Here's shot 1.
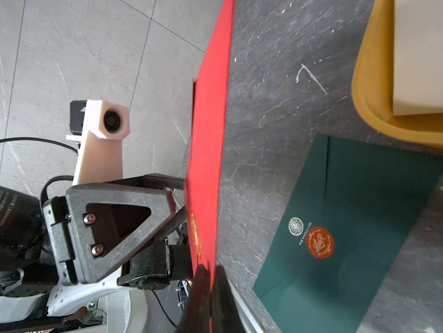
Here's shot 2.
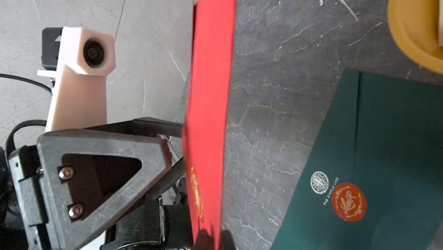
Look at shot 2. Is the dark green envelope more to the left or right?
right

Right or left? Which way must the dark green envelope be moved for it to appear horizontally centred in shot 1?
left

